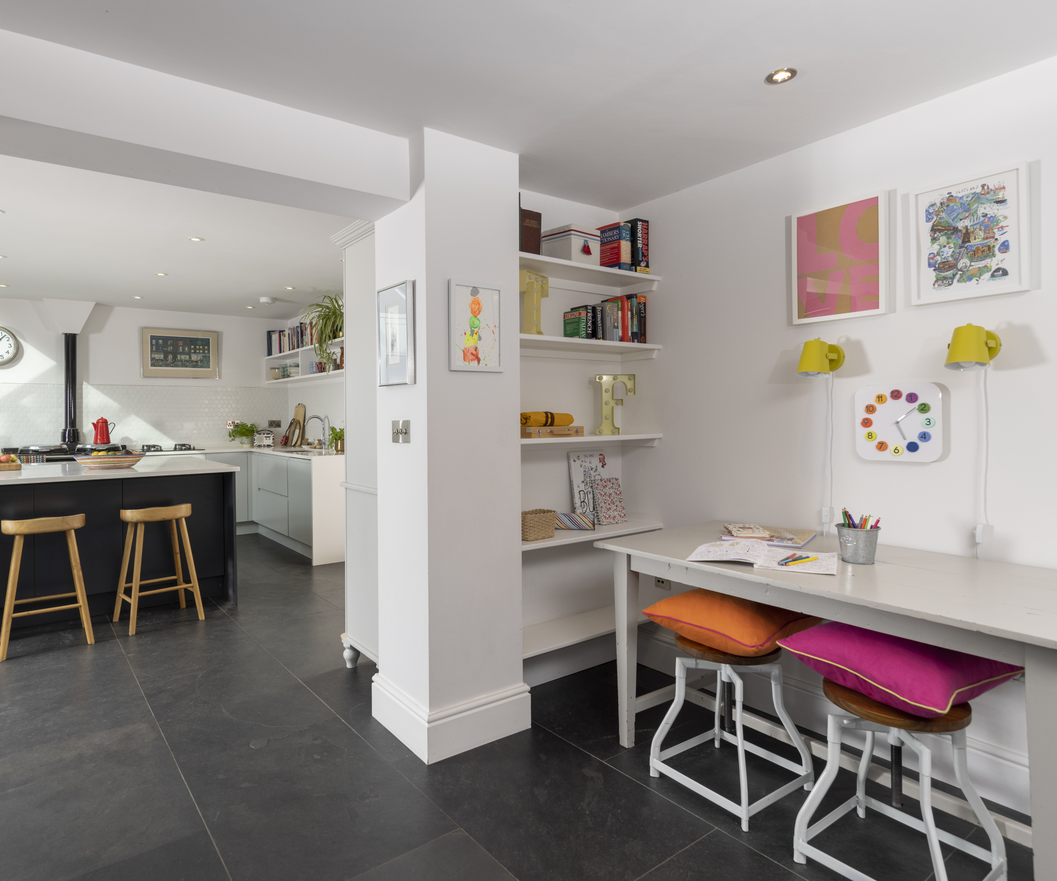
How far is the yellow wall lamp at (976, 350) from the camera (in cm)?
210.9
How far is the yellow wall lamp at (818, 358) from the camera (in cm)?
253.7
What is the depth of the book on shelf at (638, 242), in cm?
331.2
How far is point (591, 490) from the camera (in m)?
3.42
